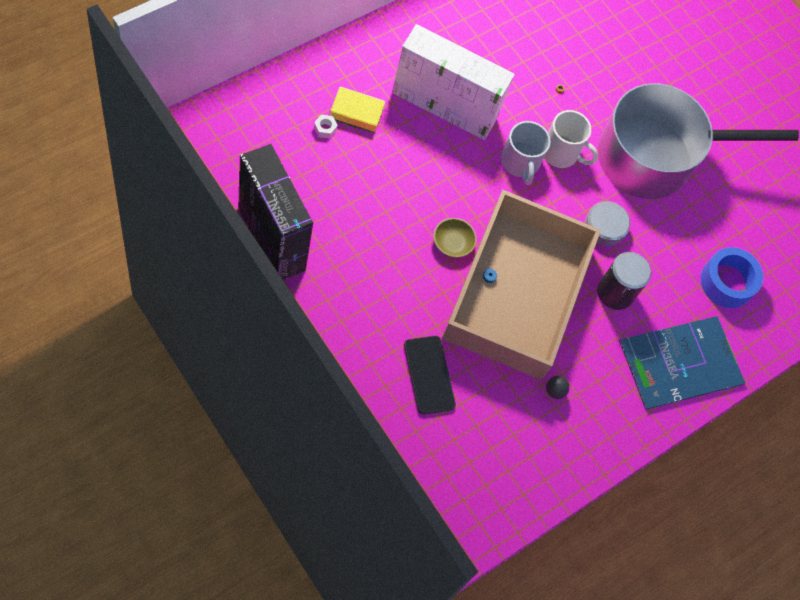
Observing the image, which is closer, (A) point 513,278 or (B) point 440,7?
(A) point 513,278

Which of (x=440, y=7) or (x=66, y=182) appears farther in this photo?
(x=66, y=182)

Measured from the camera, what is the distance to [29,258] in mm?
3072

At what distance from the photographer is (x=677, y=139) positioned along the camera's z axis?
249.9 centimetres

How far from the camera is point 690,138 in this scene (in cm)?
247.1

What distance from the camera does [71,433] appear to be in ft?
9.550

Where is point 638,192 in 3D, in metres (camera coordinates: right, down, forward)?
(0.472, -0.213, 2.418)

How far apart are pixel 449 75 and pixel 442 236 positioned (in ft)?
1.001

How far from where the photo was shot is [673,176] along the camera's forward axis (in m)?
2.352

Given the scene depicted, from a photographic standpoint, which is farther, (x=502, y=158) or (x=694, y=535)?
(x=694, y=535)

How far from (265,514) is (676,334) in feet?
3.662

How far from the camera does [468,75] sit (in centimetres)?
230.1

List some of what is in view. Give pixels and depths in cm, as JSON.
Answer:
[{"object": "box", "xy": [274, 211], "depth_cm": 208.9}, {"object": "phone", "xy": [429, 374], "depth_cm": 221.6}]

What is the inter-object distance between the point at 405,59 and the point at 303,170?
11.37 inches

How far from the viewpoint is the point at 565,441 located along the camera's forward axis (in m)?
2.209

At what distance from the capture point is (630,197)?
243.3 cm

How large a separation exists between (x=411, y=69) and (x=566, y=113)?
0.315m

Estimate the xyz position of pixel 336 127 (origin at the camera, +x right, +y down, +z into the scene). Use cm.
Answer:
(-12.4, -33.7, 238.7)
